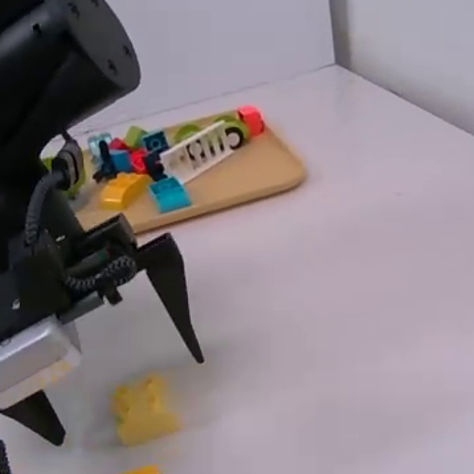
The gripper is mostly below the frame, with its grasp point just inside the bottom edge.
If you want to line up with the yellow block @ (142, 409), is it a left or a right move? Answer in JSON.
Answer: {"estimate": "left"}
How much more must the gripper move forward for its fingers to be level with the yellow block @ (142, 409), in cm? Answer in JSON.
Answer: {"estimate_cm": 17.5}
